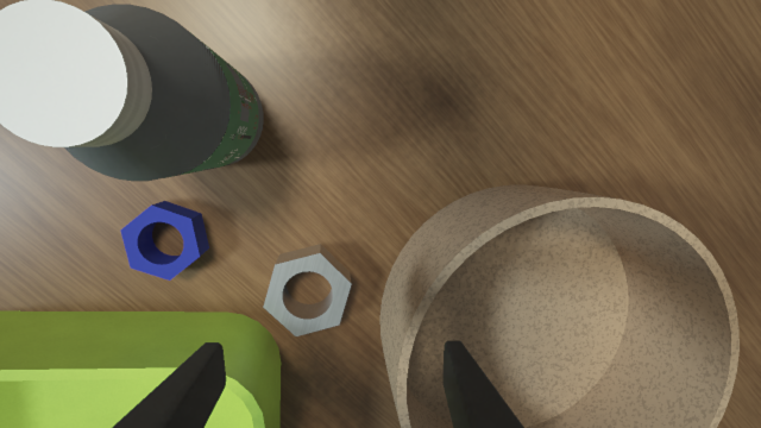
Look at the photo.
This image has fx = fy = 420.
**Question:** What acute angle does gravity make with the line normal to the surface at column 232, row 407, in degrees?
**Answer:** 0

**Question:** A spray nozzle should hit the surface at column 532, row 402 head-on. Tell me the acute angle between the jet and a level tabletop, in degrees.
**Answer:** 90

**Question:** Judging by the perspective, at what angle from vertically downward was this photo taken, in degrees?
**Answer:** 11

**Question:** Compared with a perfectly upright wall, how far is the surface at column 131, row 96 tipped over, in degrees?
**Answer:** 1

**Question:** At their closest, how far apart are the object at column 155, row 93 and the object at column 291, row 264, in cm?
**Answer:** 5.2

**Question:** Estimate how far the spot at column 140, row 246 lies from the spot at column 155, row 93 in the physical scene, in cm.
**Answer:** 11.9

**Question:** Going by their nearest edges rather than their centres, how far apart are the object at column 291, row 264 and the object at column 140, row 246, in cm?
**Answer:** 3.5

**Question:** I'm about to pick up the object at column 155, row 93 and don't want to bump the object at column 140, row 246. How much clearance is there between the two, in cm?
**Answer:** 2.2

